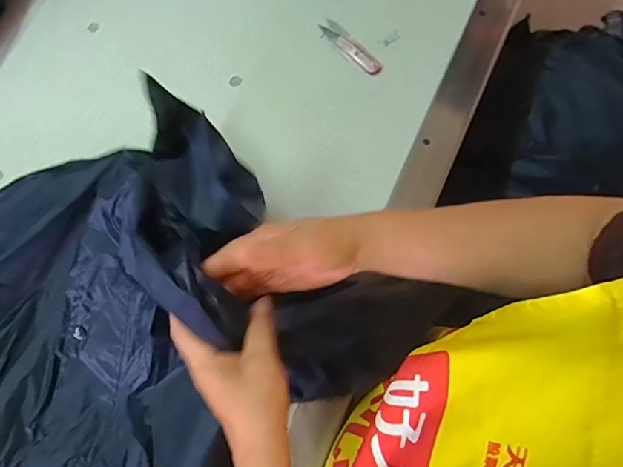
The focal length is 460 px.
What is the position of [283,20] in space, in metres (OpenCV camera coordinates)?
(-0.041, -0.283, 0.617)

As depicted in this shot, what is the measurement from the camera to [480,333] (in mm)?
304

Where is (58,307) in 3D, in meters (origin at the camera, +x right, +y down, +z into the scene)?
(-0.270, 0.078, 0.451)

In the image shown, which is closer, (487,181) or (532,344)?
(532,344)

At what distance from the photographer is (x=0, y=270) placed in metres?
0.419

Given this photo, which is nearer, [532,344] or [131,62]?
[532,344]

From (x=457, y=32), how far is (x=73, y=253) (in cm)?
53.4

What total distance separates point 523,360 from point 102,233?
0.364 m

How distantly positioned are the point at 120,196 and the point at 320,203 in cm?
23.7

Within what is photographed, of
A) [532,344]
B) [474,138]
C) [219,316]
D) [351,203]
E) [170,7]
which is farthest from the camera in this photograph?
[474,138]

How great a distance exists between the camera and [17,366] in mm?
441

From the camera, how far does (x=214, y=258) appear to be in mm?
323

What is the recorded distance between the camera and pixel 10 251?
1.387 ft

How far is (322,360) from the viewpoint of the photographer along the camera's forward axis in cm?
39.4

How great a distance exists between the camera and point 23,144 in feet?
1.817

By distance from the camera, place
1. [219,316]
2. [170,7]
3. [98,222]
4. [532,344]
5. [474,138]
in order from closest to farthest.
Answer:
1. [532,344]
2. [219,316]
3. [98,222]
4. [170,7]
5. [474,138]

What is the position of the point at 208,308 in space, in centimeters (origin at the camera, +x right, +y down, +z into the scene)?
(-7.2, 5.2, 30.6)

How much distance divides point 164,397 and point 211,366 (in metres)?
0.156

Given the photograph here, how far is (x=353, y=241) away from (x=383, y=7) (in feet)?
1.346

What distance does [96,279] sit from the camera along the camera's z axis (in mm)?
438

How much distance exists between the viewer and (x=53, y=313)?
0.451 metres

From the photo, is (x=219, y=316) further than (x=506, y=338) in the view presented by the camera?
Yes

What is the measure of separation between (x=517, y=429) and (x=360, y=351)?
0.179 metres
